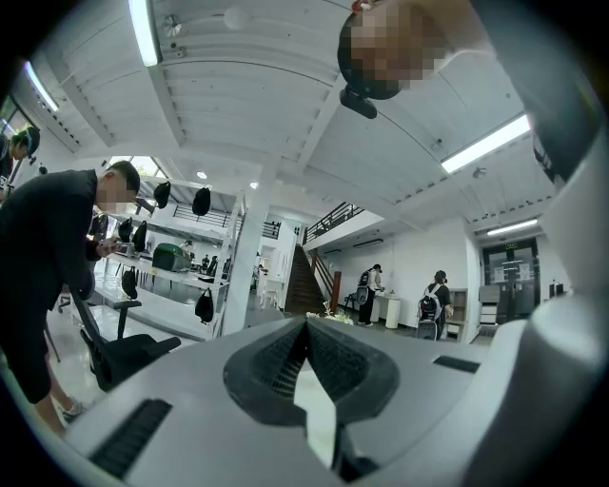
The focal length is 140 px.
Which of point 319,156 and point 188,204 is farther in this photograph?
point 319,156

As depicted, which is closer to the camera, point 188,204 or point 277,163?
point 188,204

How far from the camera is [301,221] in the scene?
19.697ft

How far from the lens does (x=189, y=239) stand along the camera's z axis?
1531mm

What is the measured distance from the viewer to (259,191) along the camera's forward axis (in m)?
1.764

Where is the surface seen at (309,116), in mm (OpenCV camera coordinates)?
(77, -1438, 1267)

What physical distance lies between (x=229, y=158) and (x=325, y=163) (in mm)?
1388

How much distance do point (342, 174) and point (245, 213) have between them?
1.573 metres

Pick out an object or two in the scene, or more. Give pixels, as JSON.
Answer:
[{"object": "ceiling", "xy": [285, 95]}]

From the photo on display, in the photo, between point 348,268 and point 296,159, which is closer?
point 296,159

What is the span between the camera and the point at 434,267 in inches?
97.62

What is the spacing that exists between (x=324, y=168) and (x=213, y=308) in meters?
2.252

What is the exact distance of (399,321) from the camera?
9.580 feet

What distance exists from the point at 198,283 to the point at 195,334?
42.7 centimetres

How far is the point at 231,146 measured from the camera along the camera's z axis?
1738mm

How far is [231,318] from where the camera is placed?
141.4 centimetres

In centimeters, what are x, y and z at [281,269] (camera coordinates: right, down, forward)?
(-62.4, 67.4, 410.5)

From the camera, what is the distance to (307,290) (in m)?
4.308
